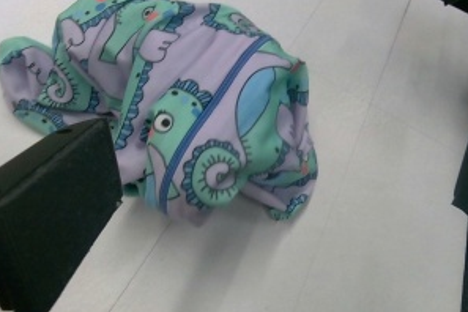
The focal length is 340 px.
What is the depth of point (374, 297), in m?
0.219
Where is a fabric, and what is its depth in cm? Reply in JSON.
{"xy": [159, 63], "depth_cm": 17.1}
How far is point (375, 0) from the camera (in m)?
0.414
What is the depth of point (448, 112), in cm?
33.9
